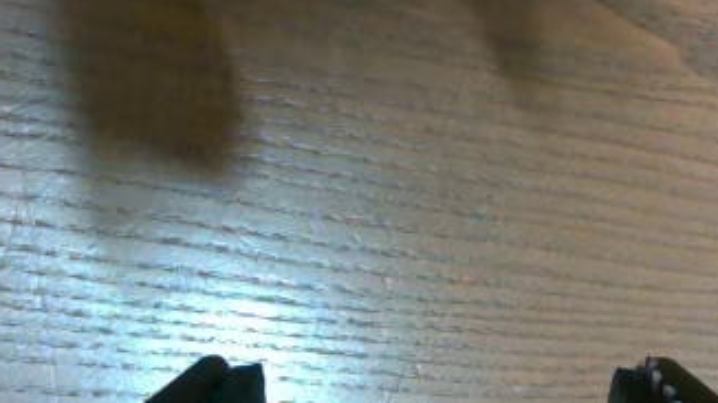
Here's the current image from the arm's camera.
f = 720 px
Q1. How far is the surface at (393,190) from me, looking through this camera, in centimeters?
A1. 13.2 cm

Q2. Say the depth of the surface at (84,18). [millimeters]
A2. 112 mm

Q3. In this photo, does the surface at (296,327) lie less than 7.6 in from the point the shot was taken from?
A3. Yes

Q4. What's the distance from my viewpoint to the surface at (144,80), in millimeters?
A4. 117 mm

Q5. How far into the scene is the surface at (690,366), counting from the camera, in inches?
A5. 6.3 in

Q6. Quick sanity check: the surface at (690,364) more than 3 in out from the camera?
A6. Yes

